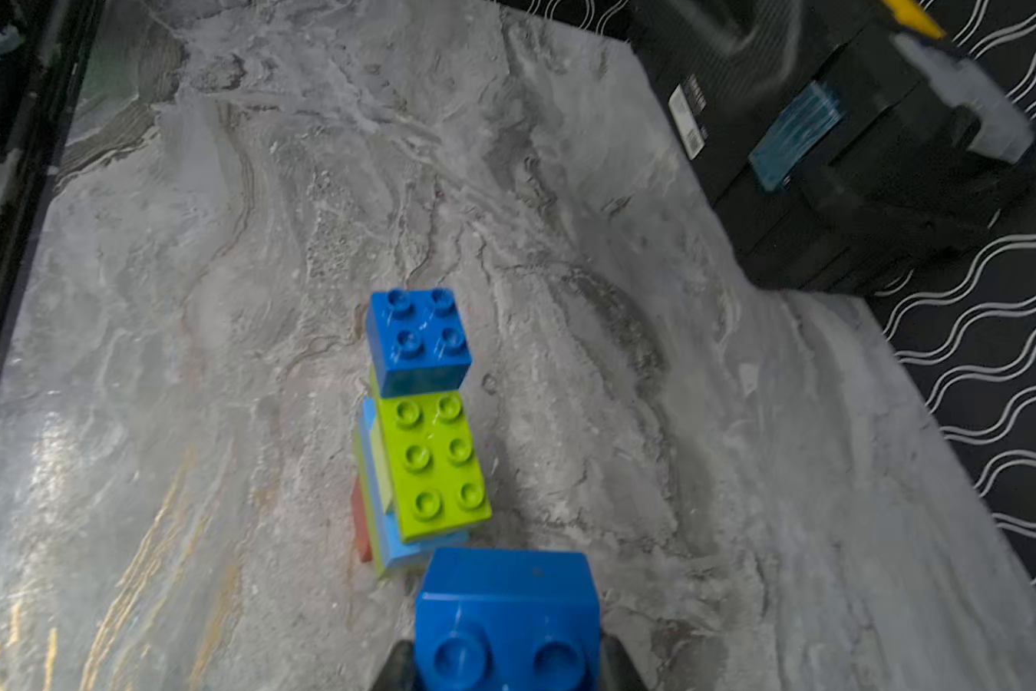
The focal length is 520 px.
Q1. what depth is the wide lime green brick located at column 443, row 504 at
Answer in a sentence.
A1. In this image, the depth of the wide lime green brick located at column 443, row 504 is roughly 18.1 cm.

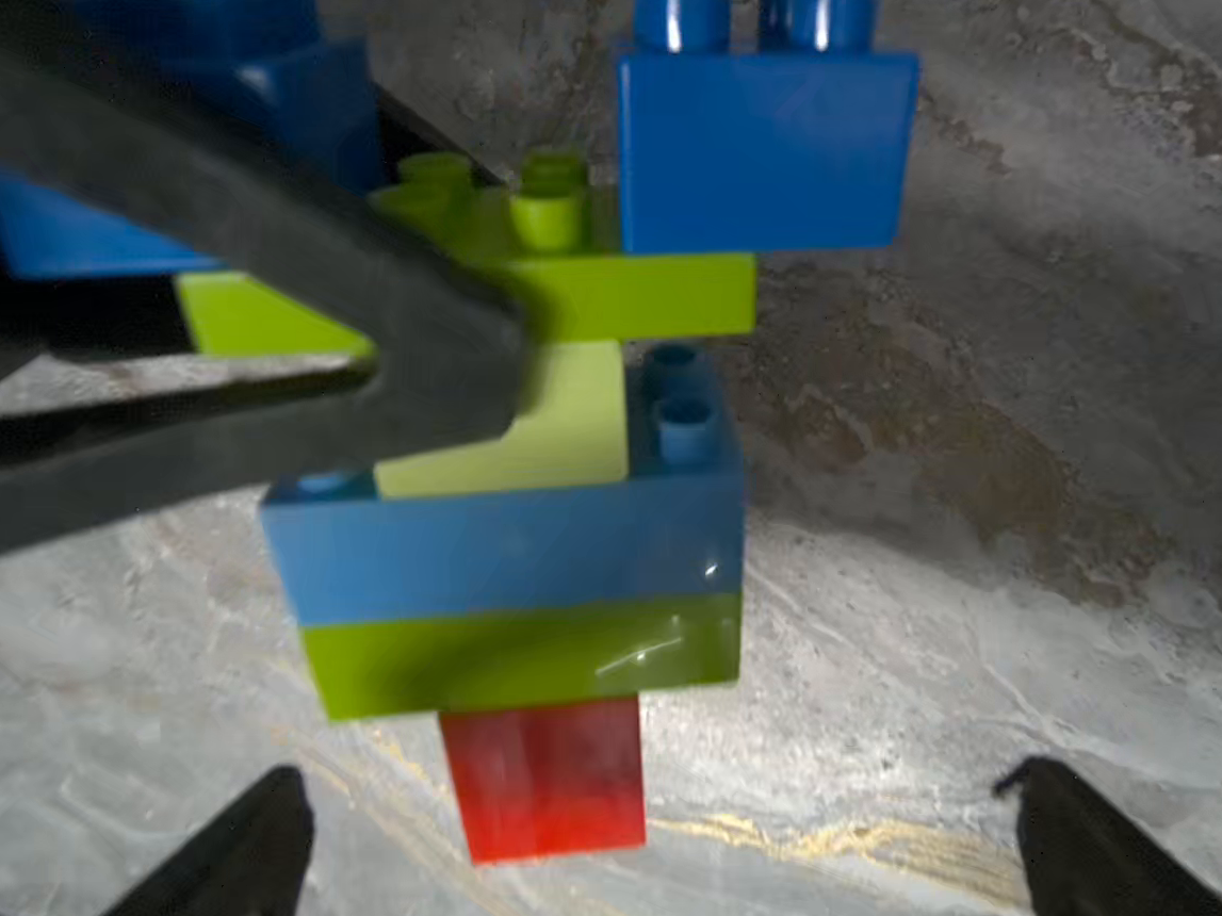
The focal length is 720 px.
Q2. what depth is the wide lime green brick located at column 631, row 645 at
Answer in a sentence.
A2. In this image, the depth of the wide lime green brick located at column 631, row 645 is roughly 10.9 cm.

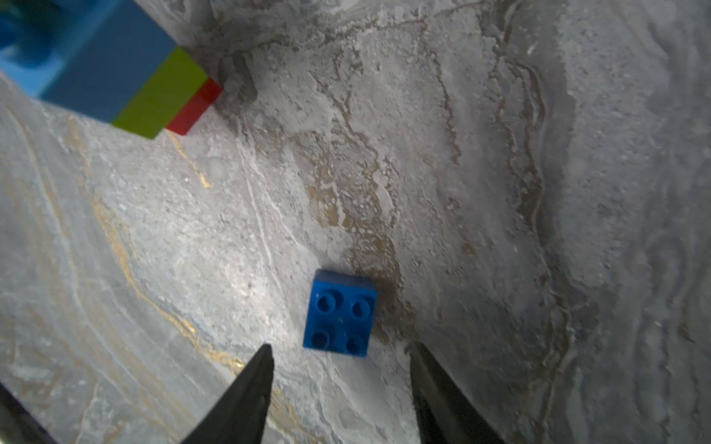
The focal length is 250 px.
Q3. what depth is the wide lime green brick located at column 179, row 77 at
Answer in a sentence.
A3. In this image, the depth of the wide lime green brick located at column 179, row 77 is roughly 8.5 cm.

